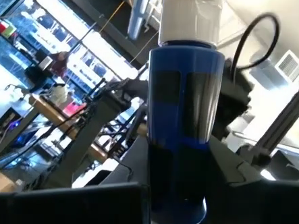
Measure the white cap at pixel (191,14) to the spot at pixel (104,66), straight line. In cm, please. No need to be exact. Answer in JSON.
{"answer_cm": 403}
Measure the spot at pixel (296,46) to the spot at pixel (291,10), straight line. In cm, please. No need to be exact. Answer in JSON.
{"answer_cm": 52}
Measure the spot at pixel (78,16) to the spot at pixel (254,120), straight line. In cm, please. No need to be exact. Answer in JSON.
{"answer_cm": 360}
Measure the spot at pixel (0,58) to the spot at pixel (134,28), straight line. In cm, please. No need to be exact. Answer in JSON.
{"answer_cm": 226}
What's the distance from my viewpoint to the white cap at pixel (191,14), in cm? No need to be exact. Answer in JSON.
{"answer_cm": 8}
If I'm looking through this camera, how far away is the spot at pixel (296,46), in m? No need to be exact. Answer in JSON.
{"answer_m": 2.58}
